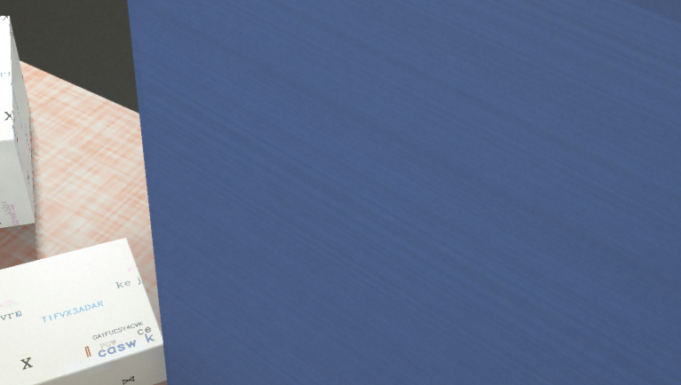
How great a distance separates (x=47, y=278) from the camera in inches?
21.60

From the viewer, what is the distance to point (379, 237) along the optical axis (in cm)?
30.2

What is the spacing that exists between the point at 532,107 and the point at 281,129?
111 mm

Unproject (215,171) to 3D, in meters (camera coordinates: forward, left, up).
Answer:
(0.347, 0.057, 0.010)

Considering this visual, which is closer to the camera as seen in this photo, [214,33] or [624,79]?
[624,79]

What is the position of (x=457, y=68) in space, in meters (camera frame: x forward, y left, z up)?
(0.235, -0.037, 0.039)

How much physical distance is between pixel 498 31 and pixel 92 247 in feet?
1.42

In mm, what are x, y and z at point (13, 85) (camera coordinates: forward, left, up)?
(642, 276, 90)

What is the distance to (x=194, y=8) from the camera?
29.4cm

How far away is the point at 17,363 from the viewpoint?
498mm

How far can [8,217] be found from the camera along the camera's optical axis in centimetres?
63.1

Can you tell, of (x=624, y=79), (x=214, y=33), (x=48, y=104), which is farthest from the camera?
(x=48, y=104)

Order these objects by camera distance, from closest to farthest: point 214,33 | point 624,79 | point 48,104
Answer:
point 624,79, point 214,33, point 48,104

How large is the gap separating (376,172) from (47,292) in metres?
0.35

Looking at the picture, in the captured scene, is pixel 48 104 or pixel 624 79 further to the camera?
pixel 48 104

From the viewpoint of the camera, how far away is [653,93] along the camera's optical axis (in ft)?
0.66

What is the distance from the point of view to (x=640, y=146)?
8.35 inches

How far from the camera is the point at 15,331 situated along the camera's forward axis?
51.5 cm

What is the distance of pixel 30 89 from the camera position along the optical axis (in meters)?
0.77

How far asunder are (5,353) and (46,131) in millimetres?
286

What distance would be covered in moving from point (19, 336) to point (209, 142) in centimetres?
26.4

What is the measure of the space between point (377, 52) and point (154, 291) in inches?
16.14
